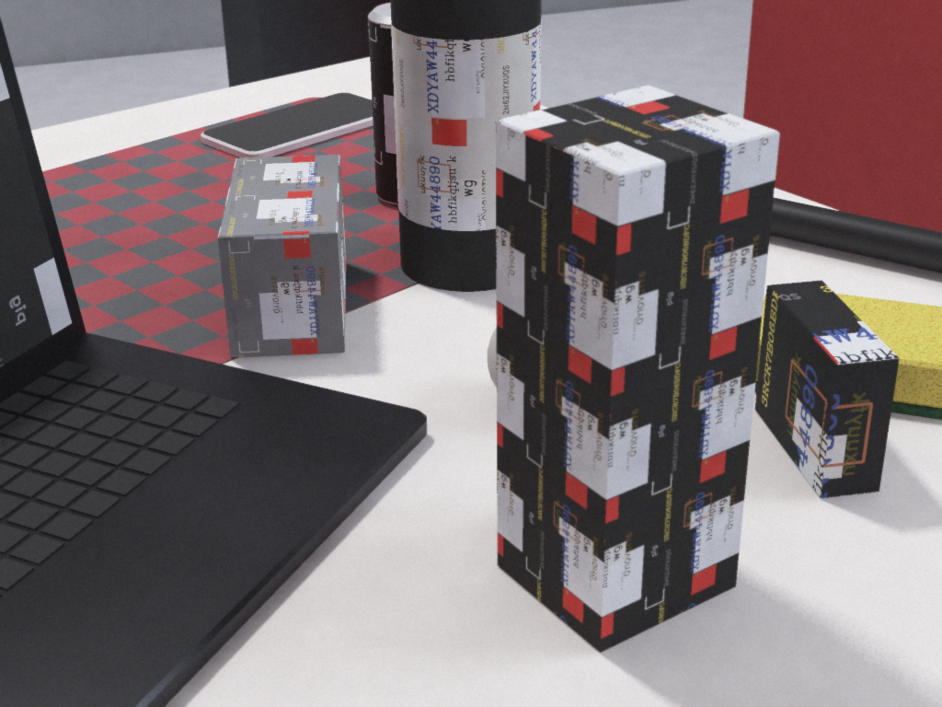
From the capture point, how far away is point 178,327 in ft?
2.62

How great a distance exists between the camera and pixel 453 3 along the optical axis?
0.76 m

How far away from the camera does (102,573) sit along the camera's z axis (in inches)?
22.43

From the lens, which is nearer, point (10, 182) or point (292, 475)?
point (292, 475)

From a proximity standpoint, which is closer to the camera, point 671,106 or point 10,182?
point 671,106

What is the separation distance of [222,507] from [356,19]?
173.9 centimetres

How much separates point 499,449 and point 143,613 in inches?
6.18

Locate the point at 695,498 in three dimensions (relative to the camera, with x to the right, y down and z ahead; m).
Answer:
(0.088, 0.057, 0.537)

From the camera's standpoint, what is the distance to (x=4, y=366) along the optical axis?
71.8cm

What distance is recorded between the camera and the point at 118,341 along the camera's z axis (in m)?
0.76

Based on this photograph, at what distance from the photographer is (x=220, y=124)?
113.1 centimetres

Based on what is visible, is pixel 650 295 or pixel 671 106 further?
pixel 671 106

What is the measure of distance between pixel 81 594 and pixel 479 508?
7.11 inches

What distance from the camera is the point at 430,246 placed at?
0.83m

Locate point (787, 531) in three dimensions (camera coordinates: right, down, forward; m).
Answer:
(0.142, 0.080, 0.613)

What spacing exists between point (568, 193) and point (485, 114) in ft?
1.06

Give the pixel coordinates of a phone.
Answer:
(292,127)

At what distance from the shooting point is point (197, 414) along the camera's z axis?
0.69 m
